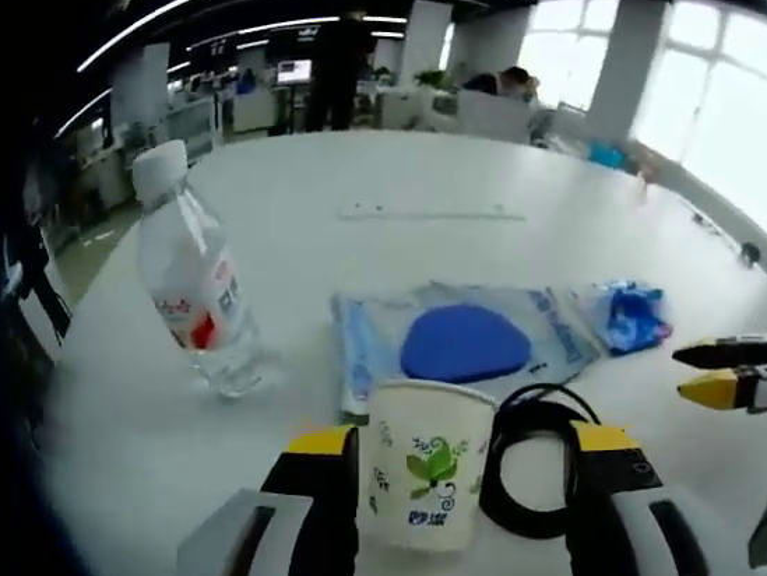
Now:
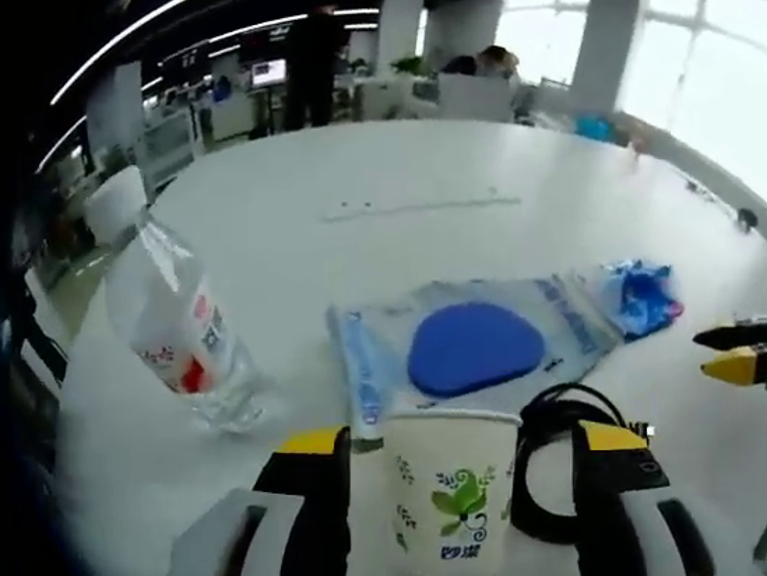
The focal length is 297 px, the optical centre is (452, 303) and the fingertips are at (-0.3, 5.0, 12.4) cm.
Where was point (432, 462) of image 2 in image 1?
[410, 427]
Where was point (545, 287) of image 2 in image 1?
[538, 298]
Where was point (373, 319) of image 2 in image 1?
[374, 310]
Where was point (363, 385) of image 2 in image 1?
[358, 365]
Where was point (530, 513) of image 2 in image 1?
[502, 503]
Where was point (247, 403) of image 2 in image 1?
[248, 370]
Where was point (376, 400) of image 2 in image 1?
[368, 379]
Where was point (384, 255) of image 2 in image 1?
[390, 255]
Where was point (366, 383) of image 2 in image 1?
[361, 364]
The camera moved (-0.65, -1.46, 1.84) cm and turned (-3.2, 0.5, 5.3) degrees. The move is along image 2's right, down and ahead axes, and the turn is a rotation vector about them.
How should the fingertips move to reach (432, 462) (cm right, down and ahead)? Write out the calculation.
In image 1: (410, 427)
Lens distortion: too large to triangulate
Depth by eye ≈ 10.8 cm
Right of the camera ≈ -0.8 cm
Down from the camera ≈ 6.4 cm
Offset = (right, down, depth) - fingertips = (-0.8, 6.4, 10.8) - (-0.3, 5.0, 12.4) = (-0.5, 1.4, -1.6) cm
Would the fingertips close on that exact spot? maybe
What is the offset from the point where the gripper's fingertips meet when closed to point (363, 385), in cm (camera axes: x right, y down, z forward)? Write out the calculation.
In image 1: (358, 365)
Lens distortion: small
Without the rotation = (358, 365) rotated by (3.2, -0.5, -5.3) degrees = (362, 356)
Parallax in y = 356 - 385 = -29 px
Pixels from centre = 356 - 303 = 53 px
Depth = (focal length × move down - pixels from centre × move ahead) / parallax = (297 × (-1.46) - 53 × 1.84) / (-29) = (-433.62 - 97.52) / (-29) = -531.14 / (-29) = 18.3 cm
Right of the camera ≈ -5.8 cm
Down from the camera ≈ 5.4 cm
Offset = (right, down, depth) - fingertips = (-5.8, 5.4, 18.3) - (-0.3, 5.0, 12.4) = (-5.5, 0.4, 5.9) cm
Would the fingertips close on that exact spot? no
